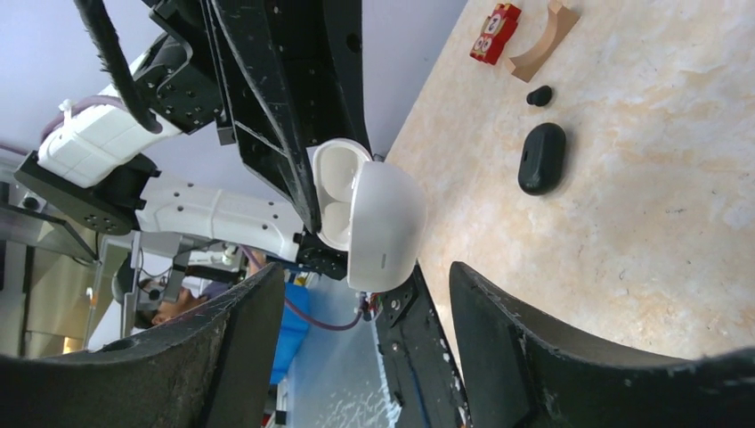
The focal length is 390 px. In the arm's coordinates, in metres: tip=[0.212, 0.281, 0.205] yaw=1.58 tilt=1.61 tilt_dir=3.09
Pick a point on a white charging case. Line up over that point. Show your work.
White charging case: at (373, 207)
Going straight down, the gripper lands at: (367, 269)
Error right in the image ≈ 0.029 m
Error up in the image ≈ 0.002 m
Image right, in the arm's axes = (cos(yaw), sin(yaw)) = (cos(1.58), sin(1.58)) = (-0.009, 1.000)
Image up, in the arm's axes = (-sin(yaw), cos(yaw)) = (-1.000, -0.009)
Move = error right · image right + error up · image up = 0.029 · (-0.009, 1.000) + 0.002 · (-1.000, -0.009) = (-0.002, 0.029) m
Target = tip + move = (0.212, 0.281) + (-0.002, 0.029) = (0.210, 0.310) m
Length of the move = √((-0.002)² + 0.029²) = 0.029 m
Lined up to begin with (within 0.02 m)? 0.029 ≥ 0.02, so no
